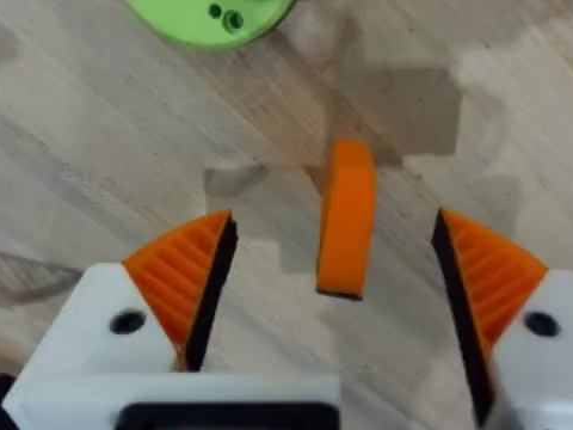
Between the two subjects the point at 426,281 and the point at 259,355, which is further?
the point at 259,355

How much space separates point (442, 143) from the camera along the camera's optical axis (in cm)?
23.7

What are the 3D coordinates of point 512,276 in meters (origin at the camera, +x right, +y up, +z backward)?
(0.087, -0.024, -0.162)

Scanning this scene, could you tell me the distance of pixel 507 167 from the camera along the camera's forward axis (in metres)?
0.238

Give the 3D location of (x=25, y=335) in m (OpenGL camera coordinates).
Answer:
(-0.179, -0.083, -0.320)

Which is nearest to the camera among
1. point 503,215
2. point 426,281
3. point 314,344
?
point 503,215

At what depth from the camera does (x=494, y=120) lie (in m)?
0.229

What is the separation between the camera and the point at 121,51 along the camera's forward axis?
235 mm

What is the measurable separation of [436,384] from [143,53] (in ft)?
0.928

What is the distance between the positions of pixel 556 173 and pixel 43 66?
0.288 meters

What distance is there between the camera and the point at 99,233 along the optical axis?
0.921 feet

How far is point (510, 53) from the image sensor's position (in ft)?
0.705

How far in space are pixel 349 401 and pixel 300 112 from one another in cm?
21.3

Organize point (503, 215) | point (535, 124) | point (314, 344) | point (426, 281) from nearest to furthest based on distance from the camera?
point (535, 124) < point (503, 215) < point (426, 281) < point (314, 344)

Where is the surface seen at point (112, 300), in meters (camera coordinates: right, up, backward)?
(-0.060, -0.030, -0.158)

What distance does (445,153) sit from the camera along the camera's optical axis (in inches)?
9.39

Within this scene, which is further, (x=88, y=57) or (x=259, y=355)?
(x=259, y=355)

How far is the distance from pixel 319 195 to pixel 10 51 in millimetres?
180

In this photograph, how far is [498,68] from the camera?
0.218 m

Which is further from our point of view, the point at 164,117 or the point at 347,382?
the point at 347,382

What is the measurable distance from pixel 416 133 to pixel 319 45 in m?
0.070

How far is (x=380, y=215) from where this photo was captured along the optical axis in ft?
0.845

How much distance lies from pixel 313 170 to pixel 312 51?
64mm
